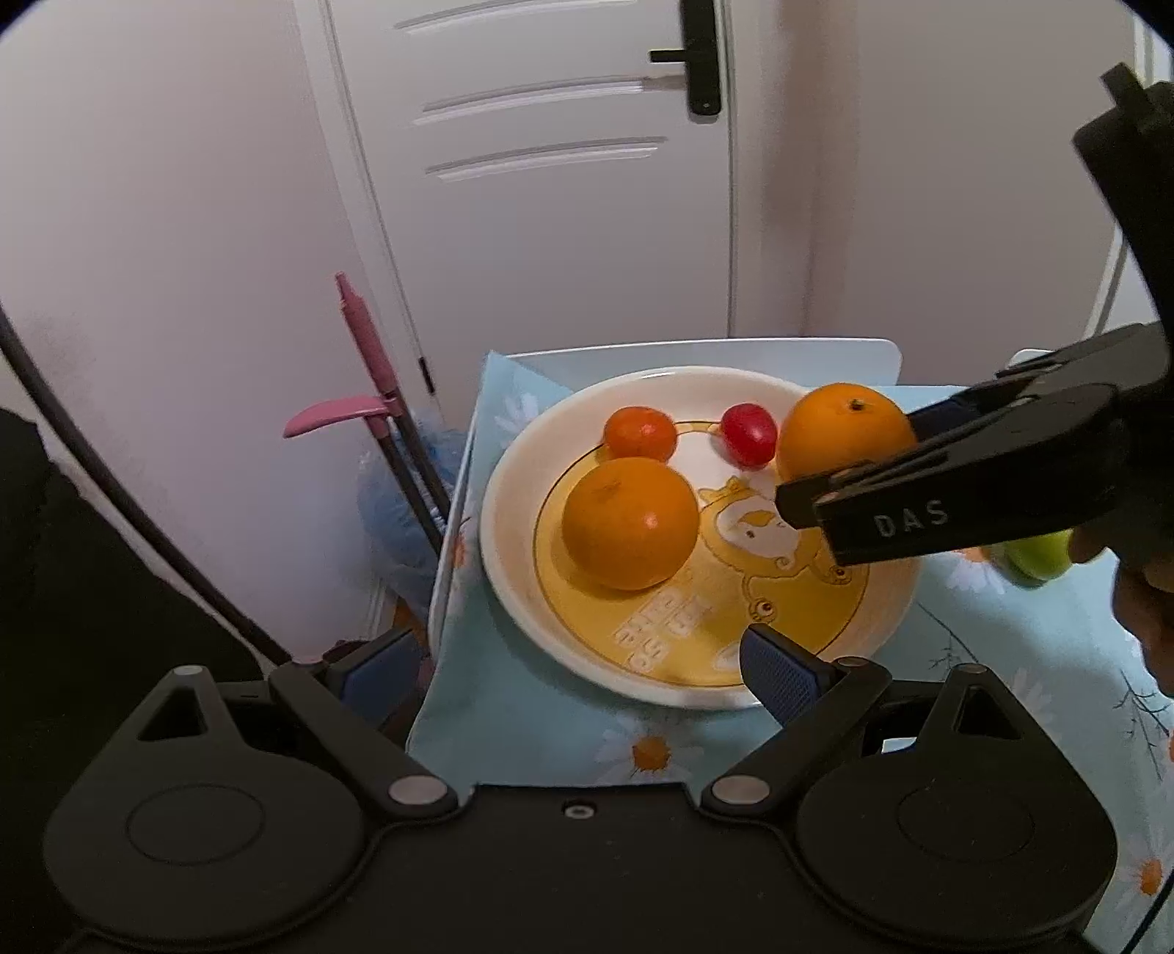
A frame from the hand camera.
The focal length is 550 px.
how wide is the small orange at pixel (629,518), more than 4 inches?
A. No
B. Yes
A
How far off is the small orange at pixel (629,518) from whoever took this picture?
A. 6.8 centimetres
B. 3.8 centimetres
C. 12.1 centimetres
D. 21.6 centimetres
D
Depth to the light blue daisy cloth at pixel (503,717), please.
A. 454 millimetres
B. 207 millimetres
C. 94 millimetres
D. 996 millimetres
B
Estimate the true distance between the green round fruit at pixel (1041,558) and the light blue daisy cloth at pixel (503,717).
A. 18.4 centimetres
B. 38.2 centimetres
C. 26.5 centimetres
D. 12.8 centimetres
C
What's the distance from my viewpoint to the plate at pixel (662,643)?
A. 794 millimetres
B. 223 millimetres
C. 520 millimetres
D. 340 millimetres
B
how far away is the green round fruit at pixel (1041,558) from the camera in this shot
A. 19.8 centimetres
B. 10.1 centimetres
A
